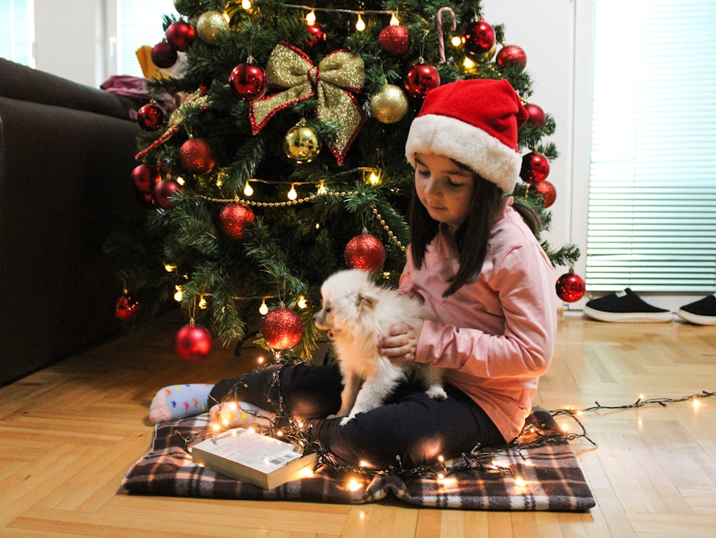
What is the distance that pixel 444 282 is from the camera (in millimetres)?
1429

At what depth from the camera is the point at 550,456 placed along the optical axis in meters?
1.44

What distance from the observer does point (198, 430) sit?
1.58 meters

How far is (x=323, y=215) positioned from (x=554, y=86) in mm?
1499

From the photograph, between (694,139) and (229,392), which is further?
(694,139)

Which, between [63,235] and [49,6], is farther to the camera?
[49,6]

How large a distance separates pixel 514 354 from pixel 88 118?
1605 millimetres

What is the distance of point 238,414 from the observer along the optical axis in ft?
5.21

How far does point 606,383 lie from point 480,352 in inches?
36.3

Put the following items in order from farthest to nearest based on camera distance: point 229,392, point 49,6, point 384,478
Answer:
point 49,6, point 229,392, point 384,478

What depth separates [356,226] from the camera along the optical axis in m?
1.89

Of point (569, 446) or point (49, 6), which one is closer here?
point (569, 446)

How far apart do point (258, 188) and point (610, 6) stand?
1.94 metres

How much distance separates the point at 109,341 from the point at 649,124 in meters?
2.47

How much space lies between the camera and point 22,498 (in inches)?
49.6

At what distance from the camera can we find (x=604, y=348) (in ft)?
8.07

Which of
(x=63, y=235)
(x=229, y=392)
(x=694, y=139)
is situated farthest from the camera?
(x=694, y=139)

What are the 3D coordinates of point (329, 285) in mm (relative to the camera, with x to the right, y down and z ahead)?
(-59, 35, 1365)

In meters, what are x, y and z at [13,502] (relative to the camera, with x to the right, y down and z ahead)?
(-0.64, 0.44, 1.24)

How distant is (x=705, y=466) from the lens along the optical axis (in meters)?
1.44

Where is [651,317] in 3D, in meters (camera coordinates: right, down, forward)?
(1.27, 0.21, 2.92)

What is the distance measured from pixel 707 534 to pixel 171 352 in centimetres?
174

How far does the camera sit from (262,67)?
1.78 meters
